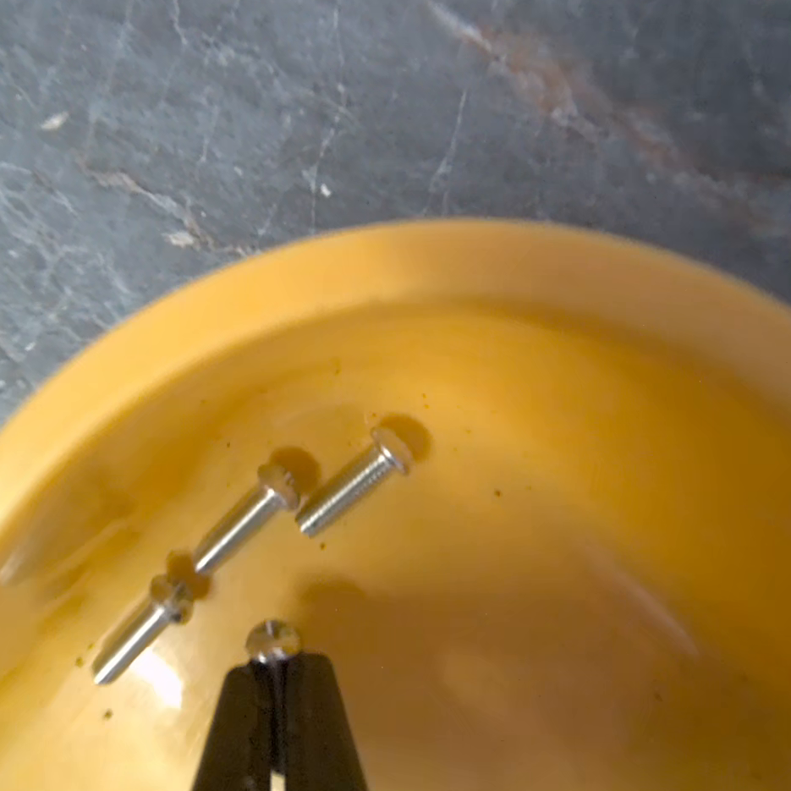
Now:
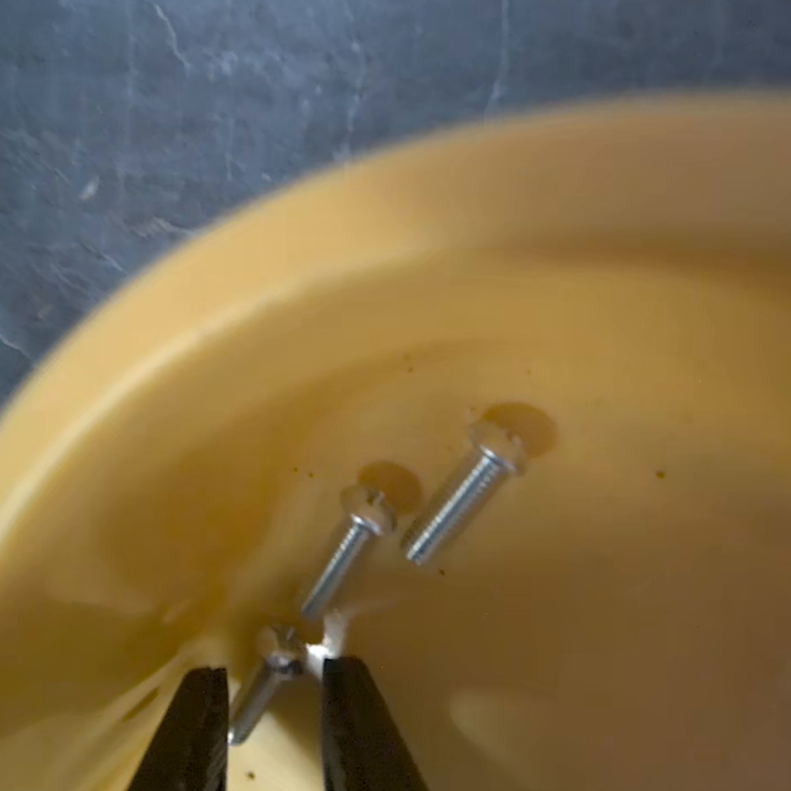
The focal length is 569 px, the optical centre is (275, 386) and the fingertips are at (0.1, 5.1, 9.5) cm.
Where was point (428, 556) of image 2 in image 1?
[316, 531]
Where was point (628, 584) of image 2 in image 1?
[457, 573]
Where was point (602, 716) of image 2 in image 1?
[418, 672]
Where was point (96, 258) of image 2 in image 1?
[46, 191]
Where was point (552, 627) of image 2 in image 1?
[396, 600]
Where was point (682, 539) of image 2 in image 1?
[500, 544]
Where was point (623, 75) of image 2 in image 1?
[531, 188]
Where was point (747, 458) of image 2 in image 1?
[554, 492]
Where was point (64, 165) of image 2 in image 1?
[31, 88]
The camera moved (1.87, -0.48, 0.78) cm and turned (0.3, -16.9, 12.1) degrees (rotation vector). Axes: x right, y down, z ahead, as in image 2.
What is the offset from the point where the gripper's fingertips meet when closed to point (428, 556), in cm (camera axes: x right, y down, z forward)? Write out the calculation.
Same point in image 1: (316, 531)
Lens distortion: small
With the camera's turn undone = (316, 531) rotated by (-0.3, 16.9, -12.1) degrees = (526, 514)
Parallax in x = 526 - 428 = 98 px
Pixels from centre = 526 - 275 = 251 px
Depth = (focal length * move right - pixels from centre * move ahead) / parallax = (569 * 1.87 - 251 * 0.78) / 98 = (1064.03 - 195.78) / 98 = 868.25 / 98 = 8.9 cm
Right of the camera = (x - centre x) * depth / focal length = (428 - 275) * 8.9 / 569 = 2.4 cm
Down from the camera = (y - centre y) * depth / focal length = (556 - 386) * 8.9 / 569 = 2.7 cm
From the fingertips = (right, down, depth) - fingertips = (2.4, 2.7, 8.9) - (0.1, 5.1, 9.5) = (2.3, -2.4, -0.6) cm
Is that point where the fingertips would close? no
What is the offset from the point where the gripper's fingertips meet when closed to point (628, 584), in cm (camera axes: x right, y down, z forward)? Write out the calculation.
Same point in image 1: (457, 573)
Lens distortion: small
With the camera's turn undone = (457, 573) rotated by (-0.3, 16.9, -12.1) degrees = (712, 539)
Parallax in x = 712 - 628 = 84 px
Pixels from centre = 712 - 275 = 437 px
Depth = (focal length * move right - pixels from centre * move ahead) / parallax = (569 * 1.87 - 437 * 0.78) / 84 = (1064.03 - 340.86) / 84 = 723.17 / 84 = 8.6 cm
Right of the camera ~ 5.3 cm
Down from the camera ~ 2.8 cm
From the fingertips = (right, down, depth) - fingertips = (5.3, 2.8, 8.6) - (0.1, 5.1, 9.5) = (5.2, -2.3, -0.9) cm
Is that point where the fingertips would close? no
